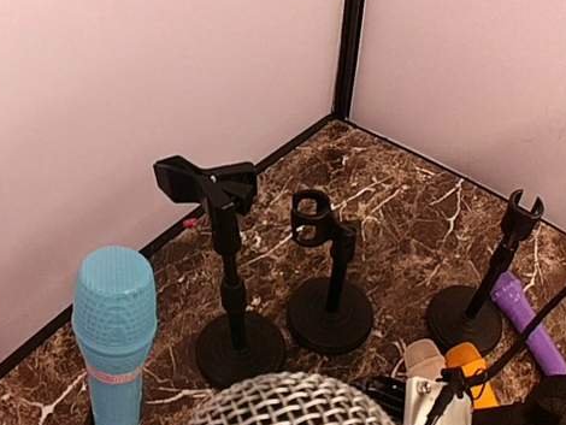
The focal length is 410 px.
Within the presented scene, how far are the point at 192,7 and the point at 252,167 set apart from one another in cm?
30.6

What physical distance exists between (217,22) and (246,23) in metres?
0.06

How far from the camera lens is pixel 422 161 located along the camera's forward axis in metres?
0.77

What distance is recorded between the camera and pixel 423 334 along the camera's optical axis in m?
0.50

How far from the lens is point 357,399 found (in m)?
0.07

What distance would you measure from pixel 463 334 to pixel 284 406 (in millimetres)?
492

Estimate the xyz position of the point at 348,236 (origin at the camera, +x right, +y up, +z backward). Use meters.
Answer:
(0.064, -0.023, -0.401)

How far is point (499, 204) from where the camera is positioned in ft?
2.28

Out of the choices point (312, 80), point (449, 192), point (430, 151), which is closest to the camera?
point (449, 192)

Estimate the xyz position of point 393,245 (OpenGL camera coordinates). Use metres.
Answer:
(0.168, -0.049, -0.615)

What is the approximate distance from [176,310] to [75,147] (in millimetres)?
244

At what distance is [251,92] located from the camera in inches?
25.79

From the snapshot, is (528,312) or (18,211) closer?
(18,211)

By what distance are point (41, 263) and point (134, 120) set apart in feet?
0.71

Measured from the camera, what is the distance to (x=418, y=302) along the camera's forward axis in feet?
1.77

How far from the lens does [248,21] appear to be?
570 mm

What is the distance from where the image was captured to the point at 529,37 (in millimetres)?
580

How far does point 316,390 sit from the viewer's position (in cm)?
7.2

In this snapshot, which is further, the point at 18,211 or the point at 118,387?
the point at 18,211

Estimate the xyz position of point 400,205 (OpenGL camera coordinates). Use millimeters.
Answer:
(198, 13, -681)

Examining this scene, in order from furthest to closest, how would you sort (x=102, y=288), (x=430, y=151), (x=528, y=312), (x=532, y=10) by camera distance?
(x=430, y=151) > (x=532, y=10) > (x=528, y=312) > (x=102, y=288)

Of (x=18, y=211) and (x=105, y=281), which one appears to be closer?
(x=105, y=281)

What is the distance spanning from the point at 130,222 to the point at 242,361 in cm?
26.1
